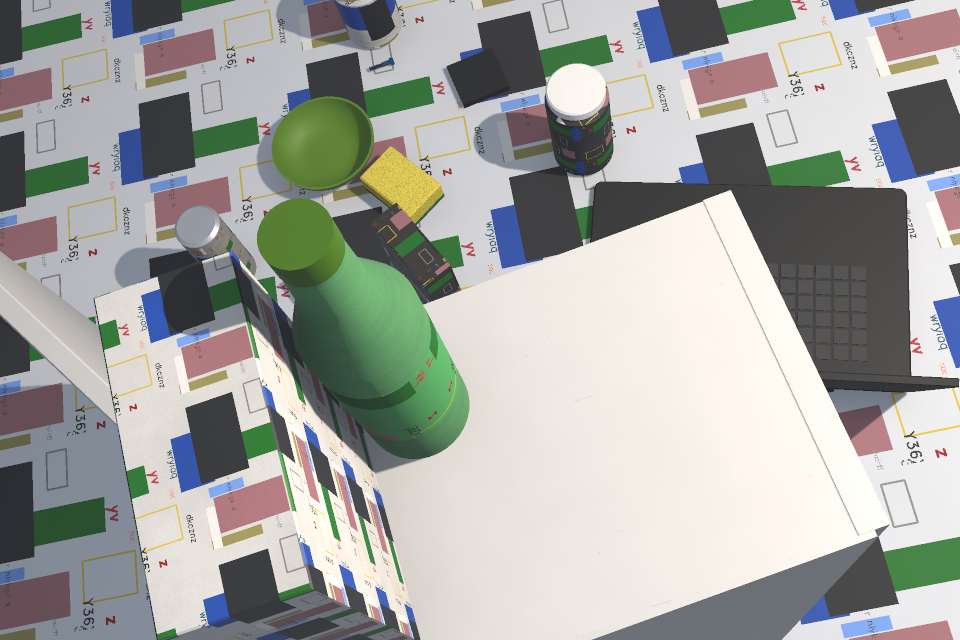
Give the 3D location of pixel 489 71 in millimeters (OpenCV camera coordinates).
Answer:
(12, -313, 1461)

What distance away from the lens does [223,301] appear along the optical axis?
467mm

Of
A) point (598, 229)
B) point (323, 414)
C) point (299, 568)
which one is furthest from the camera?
point (598, 229)

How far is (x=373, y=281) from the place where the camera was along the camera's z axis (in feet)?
1.604

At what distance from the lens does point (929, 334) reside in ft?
4.161

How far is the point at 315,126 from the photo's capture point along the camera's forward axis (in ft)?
4.829

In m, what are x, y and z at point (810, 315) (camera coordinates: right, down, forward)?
(0.366, -0.005, 1.282)

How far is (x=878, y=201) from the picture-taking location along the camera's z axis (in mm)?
1319

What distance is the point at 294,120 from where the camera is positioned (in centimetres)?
146.2

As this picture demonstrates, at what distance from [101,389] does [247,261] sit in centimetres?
71.3

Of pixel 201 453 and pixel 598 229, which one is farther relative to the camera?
pixel 598 229

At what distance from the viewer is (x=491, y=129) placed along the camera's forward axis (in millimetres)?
1442

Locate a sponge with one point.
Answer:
[402, 184]

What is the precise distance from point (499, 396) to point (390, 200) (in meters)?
0.777

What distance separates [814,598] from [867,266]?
58.9 cm

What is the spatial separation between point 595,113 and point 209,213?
0.445 meters

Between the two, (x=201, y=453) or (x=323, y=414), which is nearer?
(x=201, y=453)

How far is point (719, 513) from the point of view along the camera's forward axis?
1.987 feet

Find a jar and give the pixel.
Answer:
(579, 119)
